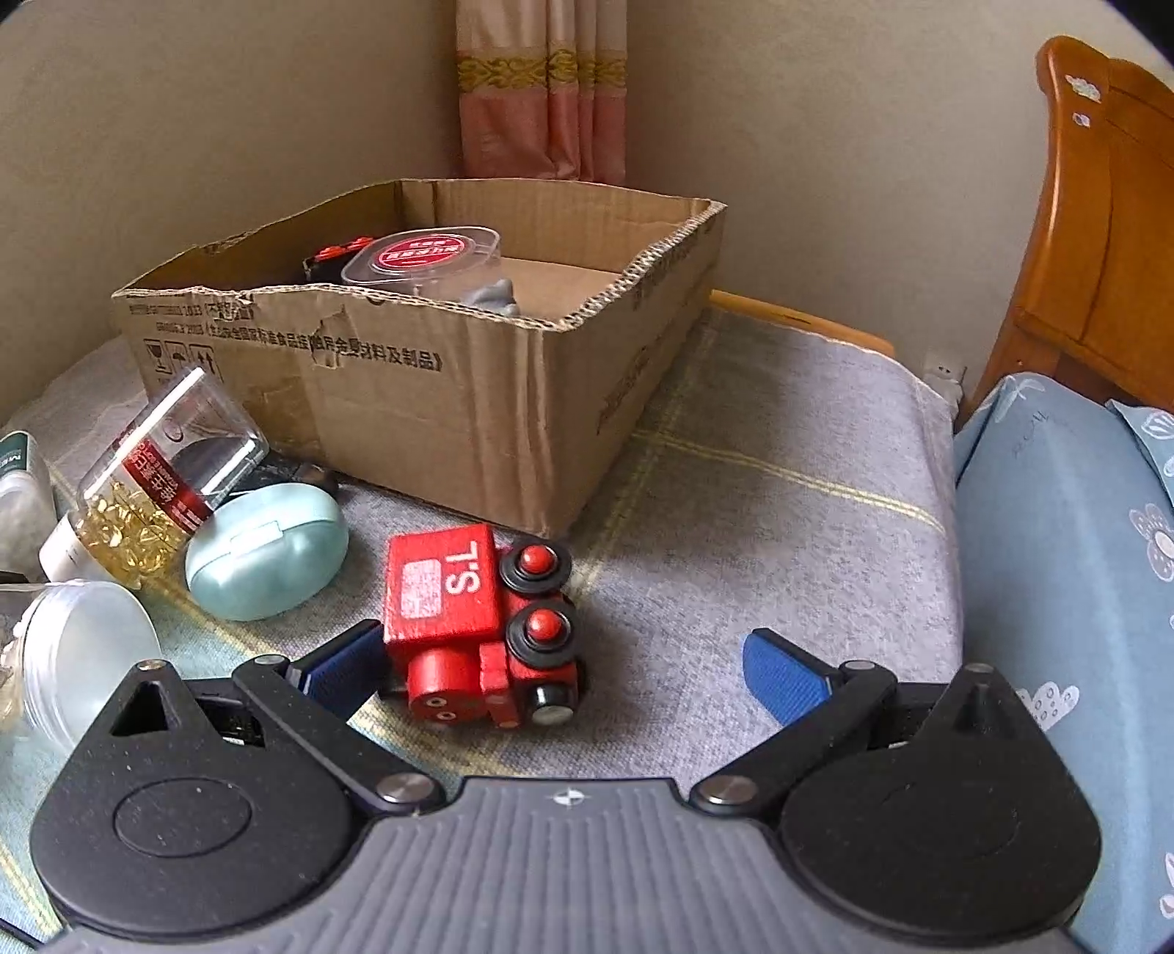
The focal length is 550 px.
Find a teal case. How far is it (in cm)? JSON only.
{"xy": [271, 548], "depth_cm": 14.8}
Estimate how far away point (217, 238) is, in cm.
43.4
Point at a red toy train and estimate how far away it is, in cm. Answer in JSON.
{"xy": [478, 621], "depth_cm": 12.7}
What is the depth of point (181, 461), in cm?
14.9
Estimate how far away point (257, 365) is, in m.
0.176
